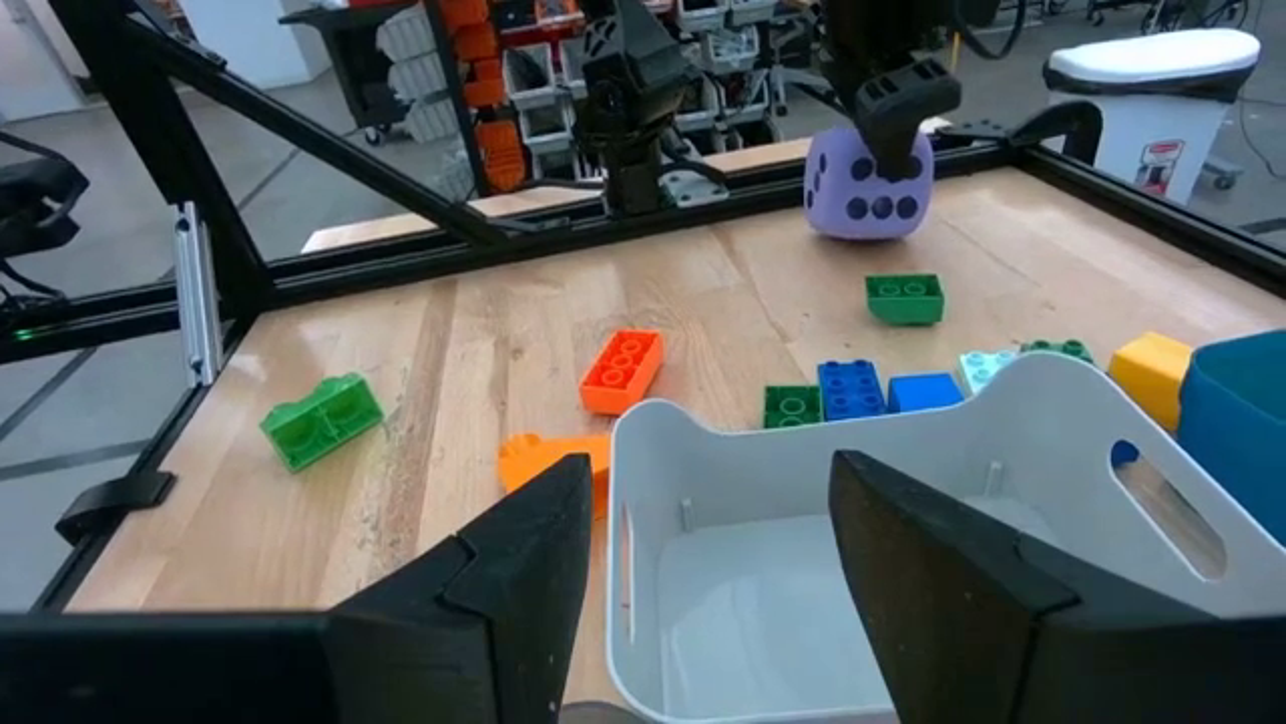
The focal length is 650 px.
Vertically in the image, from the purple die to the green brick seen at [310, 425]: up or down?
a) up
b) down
b
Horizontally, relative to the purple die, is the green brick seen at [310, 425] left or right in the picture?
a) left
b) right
a
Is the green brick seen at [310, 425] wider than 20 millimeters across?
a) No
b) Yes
b
